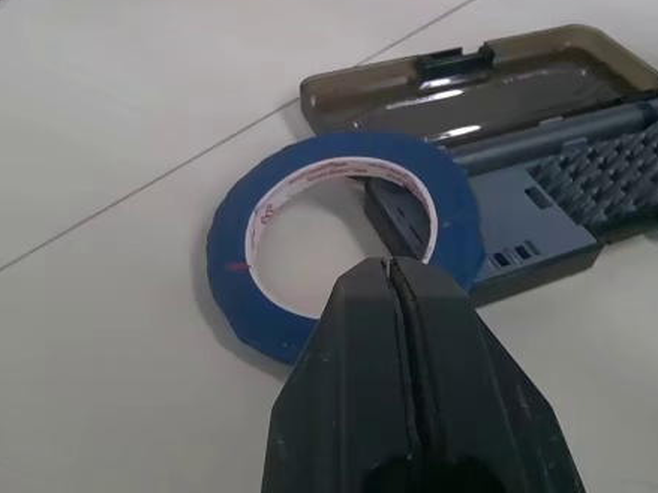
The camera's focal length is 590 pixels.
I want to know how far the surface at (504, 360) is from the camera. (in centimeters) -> 7 cm
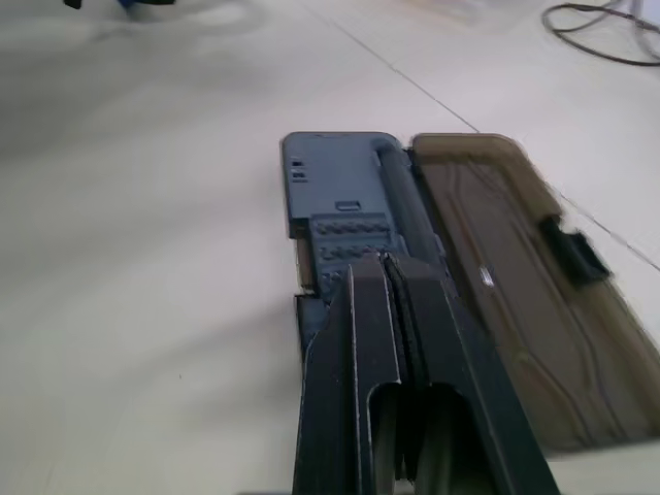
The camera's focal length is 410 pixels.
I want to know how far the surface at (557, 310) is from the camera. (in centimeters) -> 21 cm
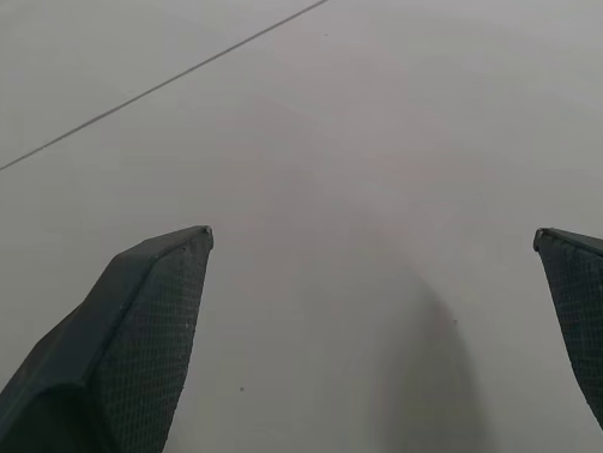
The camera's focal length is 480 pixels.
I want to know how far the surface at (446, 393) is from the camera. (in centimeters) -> 12 cm
